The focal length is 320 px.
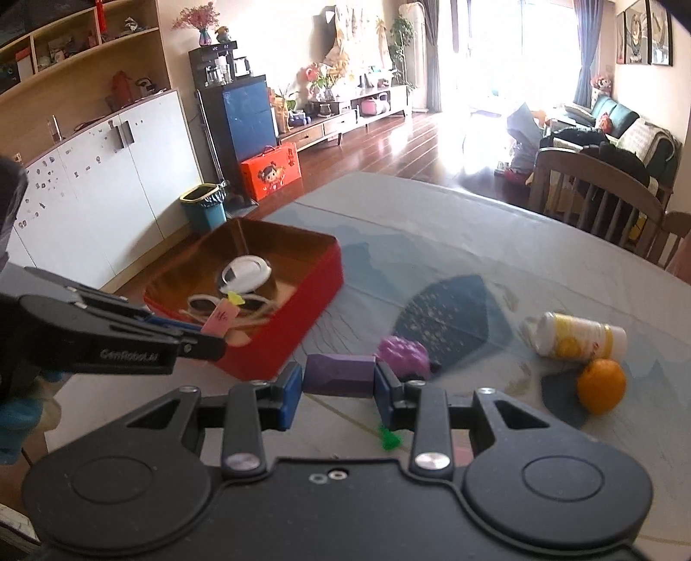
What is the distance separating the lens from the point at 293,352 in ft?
1.081

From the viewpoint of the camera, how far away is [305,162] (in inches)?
107.30

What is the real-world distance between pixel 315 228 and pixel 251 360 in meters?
0.284

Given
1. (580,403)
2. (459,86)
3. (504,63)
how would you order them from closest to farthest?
(580,403)
(504,63)
(459,86)

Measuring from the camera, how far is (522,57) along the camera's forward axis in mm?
2919

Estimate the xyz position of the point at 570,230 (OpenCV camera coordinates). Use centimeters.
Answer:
(40.2, -11.2, 44.5)

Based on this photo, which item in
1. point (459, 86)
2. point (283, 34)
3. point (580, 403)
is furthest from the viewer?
point (459, 86)

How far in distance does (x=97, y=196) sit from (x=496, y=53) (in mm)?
4831

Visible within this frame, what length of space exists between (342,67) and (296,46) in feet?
1.933

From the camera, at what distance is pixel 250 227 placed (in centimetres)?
43.1

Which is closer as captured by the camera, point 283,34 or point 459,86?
point 283,34

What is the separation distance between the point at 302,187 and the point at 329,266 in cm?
217.3

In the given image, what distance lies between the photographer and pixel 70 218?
49.15 inches

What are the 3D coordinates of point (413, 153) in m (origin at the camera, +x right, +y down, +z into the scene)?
(0.709, -1.354, 2.806)

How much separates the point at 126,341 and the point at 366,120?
3.679 metres

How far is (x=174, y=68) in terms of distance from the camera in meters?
1.597

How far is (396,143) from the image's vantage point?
304.3 centimetres

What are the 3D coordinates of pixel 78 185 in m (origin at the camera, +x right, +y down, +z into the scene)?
(-1.396, -0.587, 1.224)

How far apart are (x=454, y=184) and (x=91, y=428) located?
2.526m

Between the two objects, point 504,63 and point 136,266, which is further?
point 504,63

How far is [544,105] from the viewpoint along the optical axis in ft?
10.394

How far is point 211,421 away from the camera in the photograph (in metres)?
0.085

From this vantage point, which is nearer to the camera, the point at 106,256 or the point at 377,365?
the point at 377,365
